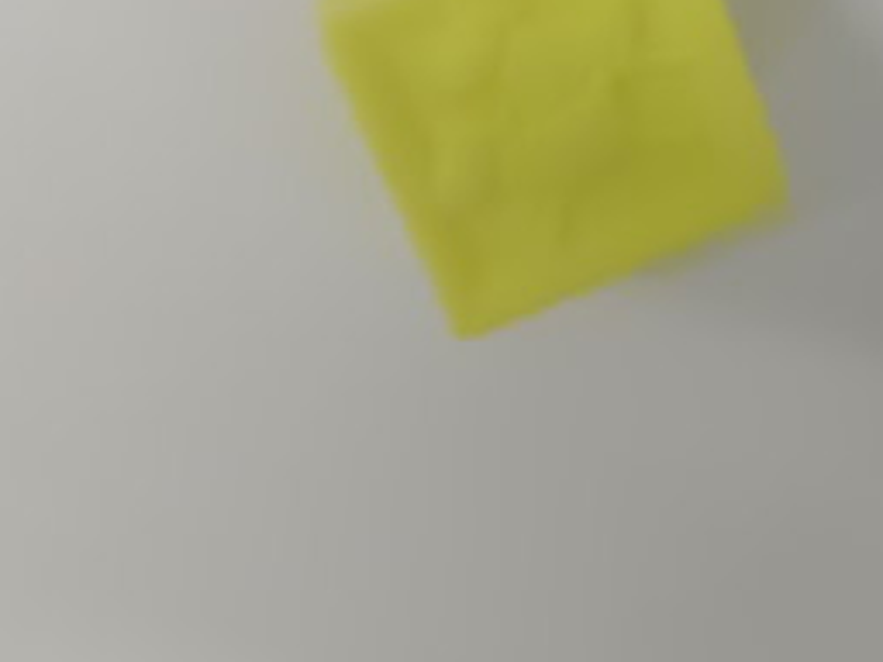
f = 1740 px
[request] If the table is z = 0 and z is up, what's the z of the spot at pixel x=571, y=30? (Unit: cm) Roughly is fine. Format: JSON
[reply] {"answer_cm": 5}
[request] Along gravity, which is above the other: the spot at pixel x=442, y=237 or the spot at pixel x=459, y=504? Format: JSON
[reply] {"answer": "spot at pixel x=442, y=237"}
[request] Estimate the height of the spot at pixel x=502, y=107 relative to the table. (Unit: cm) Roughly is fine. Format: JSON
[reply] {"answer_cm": 5}
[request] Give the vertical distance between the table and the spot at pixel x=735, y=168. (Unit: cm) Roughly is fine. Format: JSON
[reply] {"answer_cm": 5}
